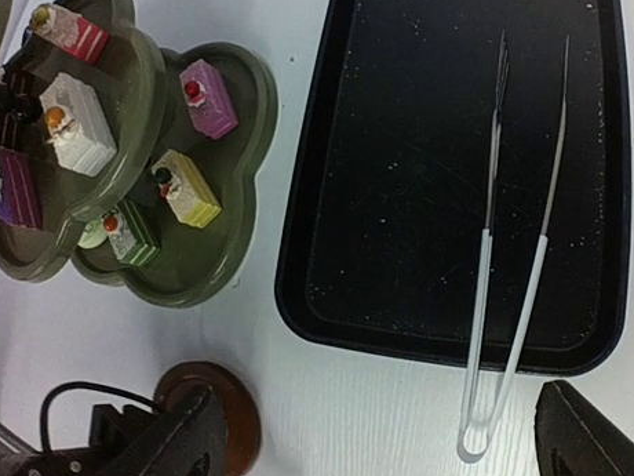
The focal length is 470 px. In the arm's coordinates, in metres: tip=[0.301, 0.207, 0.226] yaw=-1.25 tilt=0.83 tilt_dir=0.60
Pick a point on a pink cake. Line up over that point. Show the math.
Pink cake: at (214, 116)
Spot straight below the gripper: (473, 354)
Error right in the image ≈ -0.202 m
Error up in the image ≈ 0.188 m
Image right, in the arm's axes = (cos(yaw), sin(yaw)) = (cos(-1.25), sin(-1.25)) = (0.315, -0.949)
Image up, in the arm's axes = (-sin(yaw), cos(yaw)) = (0.949, 0.315)
Move = error right × image right + error up × image up = -0.202 × (0.315, -0.949) + 0.188 × (0.949, 0.315) = (0.115, 0.251) m
Target = tip + move = (0.301, 0.207) + (0.115, 0.251) = (0.416, 0.458) m
Length of the move = √(0.115² + 0.251²) = 0.276 m
Lined up to begin with (within 0.02 m)? 0.276 ≥ 0.02, so no
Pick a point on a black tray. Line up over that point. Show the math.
Black tray: at (379, 254)
Spot straight below the gripper: (473, 354)
Error right in the image ≈ -0.068 m
Error up in the image ≈ 0.071 m
Image right, in the arm's axes = (cos(yaw), sin(yaw)) = (cos(-1.25), sin(-1.25)) = (0.315, -0.949)
Image up, in the arm's axes = (-sin(yaw), cos(yaw)) = (0.949, 0.315)
Move = error right × image right + error up × image up = -0.068 × (0.315, -0.949) + 0.071 × (0.949, 0.315) = (0.046, 0.087) m
Target = tip + move = (0.301, 0.207) + (0.046, 0.087) = (0.347, 0.294) m
Length of the move = √(0.046² + 0.087²) = 0.098 m
Lined up to begin with (within 0.02 m)? 0.098 ≥ 0.02, so no
